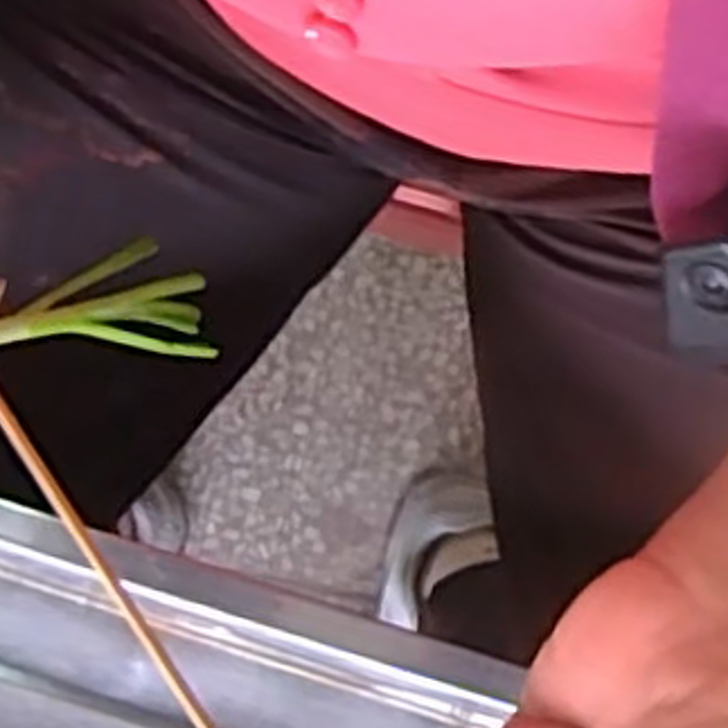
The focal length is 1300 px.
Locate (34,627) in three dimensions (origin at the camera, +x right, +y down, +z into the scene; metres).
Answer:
(-0.102, 0.081, 0.398)

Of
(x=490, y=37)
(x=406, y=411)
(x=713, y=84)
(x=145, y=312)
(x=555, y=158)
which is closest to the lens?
(x=713, y=84)

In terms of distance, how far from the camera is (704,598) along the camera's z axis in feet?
0.786

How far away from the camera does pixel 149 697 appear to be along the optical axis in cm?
40.2

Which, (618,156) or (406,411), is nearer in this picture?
(618,156)

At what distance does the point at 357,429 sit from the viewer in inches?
36.87

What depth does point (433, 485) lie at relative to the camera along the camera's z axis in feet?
2.875

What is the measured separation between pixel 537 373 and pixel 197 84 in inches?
5.98

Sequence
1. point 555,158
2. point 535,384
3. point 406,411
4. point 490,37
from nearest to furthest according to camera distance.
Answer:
1. point 490,37
2. point 555,158
3. point 535,384
4. point 406,411

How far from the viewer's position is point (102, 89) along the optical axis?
37.2cm

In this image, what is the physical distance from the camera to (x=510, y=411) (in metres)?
0.459

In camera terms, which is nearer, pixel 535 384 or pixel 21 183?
pixel 21 183

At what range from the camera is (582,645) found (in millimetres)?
252

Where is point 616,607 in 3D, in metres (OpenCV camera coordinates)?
(0.047, 0.046, 0.248)

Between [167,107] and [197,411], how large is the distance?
0.390 feet

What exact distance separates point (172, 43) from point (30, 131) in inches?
1.95

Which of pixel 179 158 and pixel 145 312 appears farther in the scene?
pixel 179 158

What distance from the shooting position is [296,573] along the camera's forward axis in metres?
0.913

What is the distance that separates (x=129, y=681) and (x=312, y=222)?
15.8 centimetres

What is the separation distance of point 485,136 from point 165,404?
15.0 centimetres

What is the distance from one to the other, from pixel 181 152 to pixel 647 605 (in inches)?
8.24

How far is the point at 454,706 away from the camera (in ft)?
1.320

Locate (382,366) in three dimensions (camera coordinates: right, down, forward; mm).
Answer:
(13, 1, 943)
